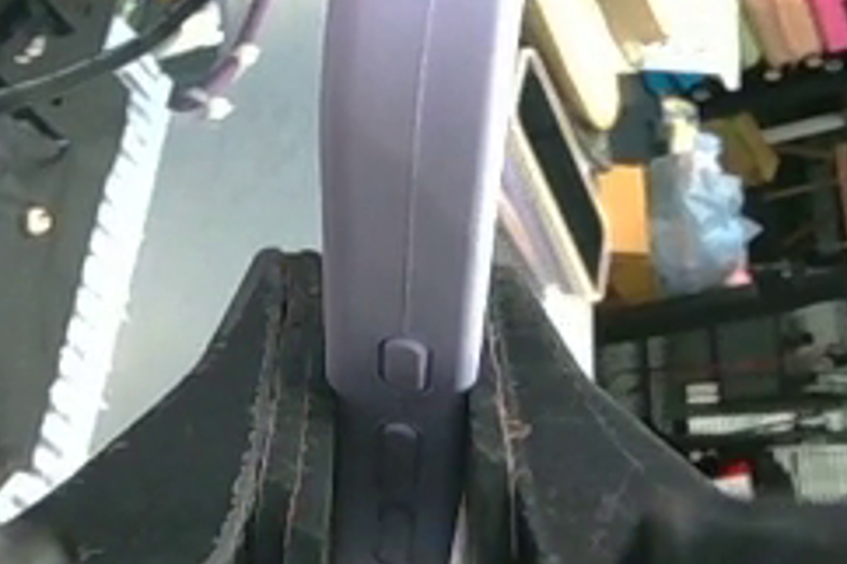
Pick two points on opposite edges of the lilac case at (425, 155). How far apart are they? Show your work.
Physical size ≈ 1.2 cm
Edges: (323, 141), (500, 166)
Size in the image = √((500 - 323)² + (166 - 141)²) = 179 px
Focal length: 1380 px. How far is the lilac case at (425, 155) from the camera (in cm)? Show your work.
Depth = focal length · physical size / size in the image = 1380 · 1.2 / 179 = 9.3 cm
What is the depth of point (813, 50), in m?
4.92
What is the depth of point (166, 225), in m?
0.49
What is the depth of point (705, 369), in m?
3.59
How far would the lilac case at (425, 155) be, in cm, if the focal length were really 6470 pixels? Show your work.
Depth = focal length · physical size / size in the image = 6470 · 1.2 / 179 = 43.4 cm
